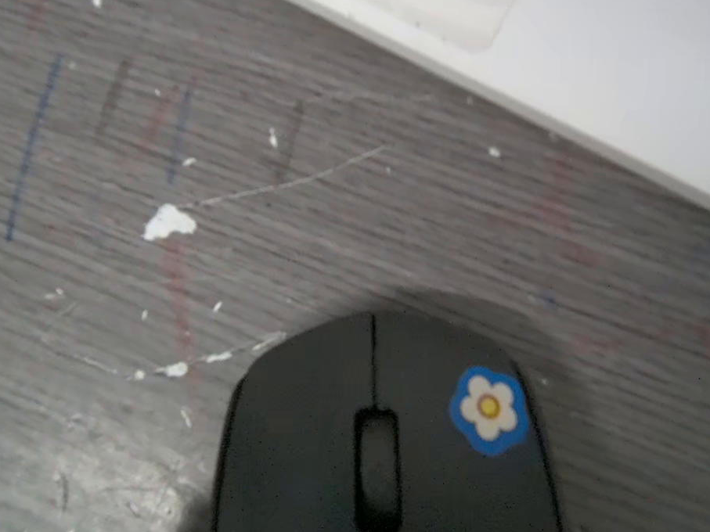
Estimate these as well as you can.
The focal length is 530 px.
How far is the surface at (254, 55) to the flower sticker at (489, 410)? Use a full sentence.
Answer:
The straight-line distance between the surface at (254, 55) and the flower sticker at (489, 410) is 8.1 centimetres.
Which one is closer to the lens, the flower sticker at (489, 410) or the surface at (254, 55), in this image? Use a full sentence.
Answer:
The flower sticker at (489, 410) and the surface at (254, 55) differ in depth, and the closer of them is the flower sticker at (489, 410).
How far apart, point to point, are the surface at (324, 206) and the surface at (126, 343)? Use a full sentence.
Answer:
The surface at (126, 343) lies at a distance from the surface at (324, 206) of about 4.8 centimetres.
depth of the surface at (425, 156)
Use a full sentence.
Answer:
The surface at (425, 156) lies at roughly 10.6 centimetres from the camera.
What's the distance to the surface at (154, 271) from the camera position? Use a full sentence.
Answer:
From the lens, the surface at (154, 271) is about 11.0 centimetres away.
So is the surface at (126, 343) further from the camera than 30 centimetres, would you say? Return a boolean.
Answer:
false
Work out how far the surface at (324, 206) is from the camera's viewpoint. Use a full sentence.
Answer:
Looking through the camera, the surface at (324, 206) is about 10.7 centimetres away.
